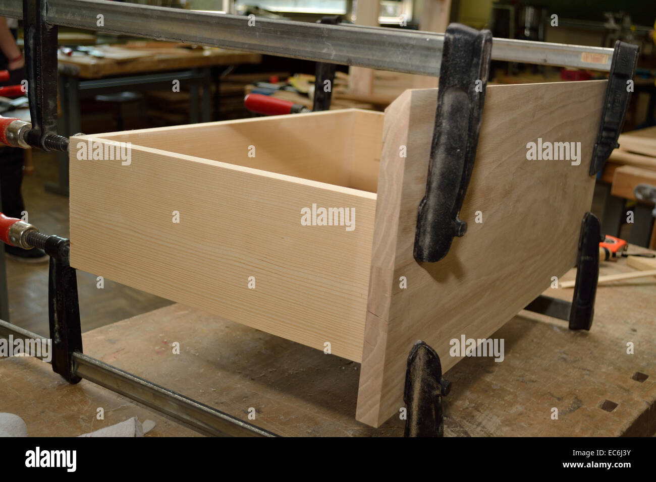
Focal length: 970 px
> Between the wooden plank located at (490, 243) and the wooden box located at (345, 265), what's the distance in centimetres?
18.7 centimetres
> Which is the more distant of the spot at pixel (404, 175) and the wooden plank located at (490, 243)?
the wooden plank located at (490, 243)
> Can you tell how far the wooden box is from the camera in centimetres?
89.1 centimetres
